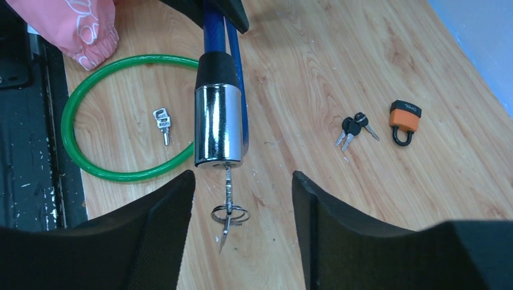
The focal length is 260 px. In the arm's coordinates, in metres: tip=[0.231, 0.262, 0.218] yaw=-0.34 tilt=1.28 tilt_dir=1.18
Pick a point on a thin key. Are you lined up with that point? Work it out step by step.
Thin key: pixel (348, 119)
Where the gripper would land if it went straight down: (218, 221)
Gap right in the image ~ 0.191 m
Gap up in the image ~ 0.157 m
Image right, in the arm's axes = (cos(yaw), sin(yaw)) = (cos(-0.34), sin(-0.34)) = (0.943, -0.333)
Image up, in the arm's axes = (-sin(yaw), cos(yaw)) = (0.333, 0.943)
Move = gap right * image right + gap up * image up = 0.191 * (0.943, -0.333) + 0.157 * (0.333, 0.943) = (0.232, 0.084) m
Target = tip + move = (0.231, 0.262) + (0.232, 0.084) = (0.463, 0.346) m
Length of the move = sqrt(0.232**2 + 0.084**2) = 0.247 m
Lined up (within 0.02 m)? 0.247 >= 0.02, so no
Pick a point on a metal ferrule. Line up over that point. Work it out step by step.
Metal ferrule: pixel (218, 110)
Where the gripper would land if it went straight down: (218, 221)
Gap right in the image ~ -0.019 m
Gap up in the image ~ 0.023 m
Image right, in the arm's axes = (cos(yaw), sin(yaw)) = (cos(-0.34), sin(-0.34)) = (0.943, -0.333)
Image up, in the arm's axes = (-sin(yaw), cos(yaw)) = (0.333, 0.943)
Move = gap right * image right + gap up * image up = -0.019 * (0.943, -0.333) + 0.023 * (0.333, 0.943) = (-0.010, 0.028) m
Target = tip + move = (0.231, 0.262) + (-0.010, 0.028) = (0.221, 0.290) m
Length of the move = sqrt((-0.010)**2 + 0.028**2) = 0.030 m
Lined up to begin with (within 0.02 m)? 0.030 >= 0.02, so no
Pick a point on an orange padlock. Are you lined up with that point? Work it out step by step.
Orange padlock: pixel (405, 112)
Where the gripper would land if it went straight down: (218, 221)
Gap right in the image ~ 0.284 m
Gap up in the image ~ 0.172 m
Image right, in the arm's axes = (cos(yaw), sin(yaw)) = (cos(-0.34), sin(-0.34)) = (0.943, -0.333)
Image up, in the arm's axes = (-sin(yaw), cos(yaw)) = (0.333, 0.943)
Move = gap right * image right + gap up * image up = 0.284 * (0.943, -0.333) + 0.172 * (0.333, 0.943) = (0.325, 0.068) m
Target = tip + move = (0.231, 0.262) + (0.325, 0.068) = (0.556, 0.330) m
Length of the move = sqrt(0.325**2 + 0.068**2) = 0.332 m
Lined up (within 0.02 m)? 0.332 >= 0.02, so no
